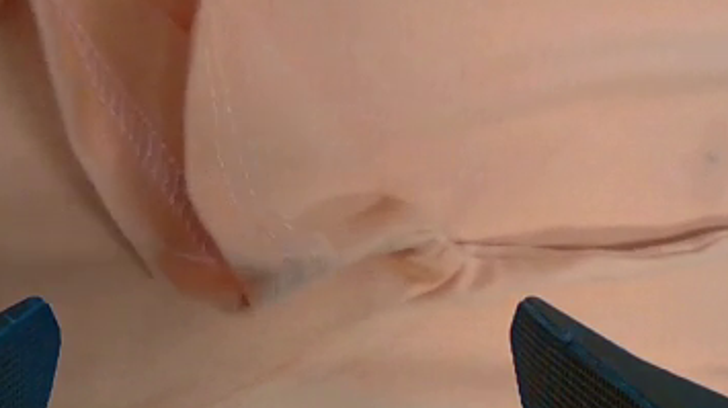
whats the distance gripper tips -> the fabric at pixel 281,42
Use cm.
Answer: That's about 7.2 cm.
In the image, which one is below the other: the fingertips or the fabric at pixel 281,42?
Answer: The fingertips appear below the fabric at pixel 281,42 in the image.
